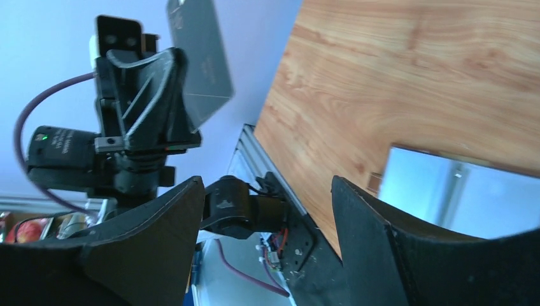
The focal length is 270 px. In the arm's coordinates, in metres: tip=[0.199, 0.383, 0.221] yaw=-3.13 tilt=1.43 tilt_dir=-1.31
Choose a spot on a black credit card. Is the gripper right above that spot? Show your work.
Black credit card: at (193, 25)
Where the gripper would land: (458, 215)
Gap right in the picture ≈ 0.017 m (as if seen from straight overhead; perspective puts the point's pixel left of the landing spot)
Gap up in the picture ≈ 0.077 m
Picture right, in the arm's axes = (cos(yaw), sin(yaw)) = (cos(-3.13), sin(-3.13)) = (-1.000, -0.012)
Picture up, in the arm's axes = (-sin(yaw), cos(yaw)) = (0.012, -1.000)
Move = gap right × picture right + gap up × picture up = 0.017 × (-1.000, -0.012) + 0.077 × (0.012, -1.000) = (-0.016, -0.077) m
Target = tip + move = (0.199, 0.383) + (-0.016, -0.077) = (0.183, 0.306) m
Distance to move = √((-0.016)² + (-0.077)²) = 0.079 m
Lined up (within 0.02 m)? 0.079 ≥ 0.02, so no
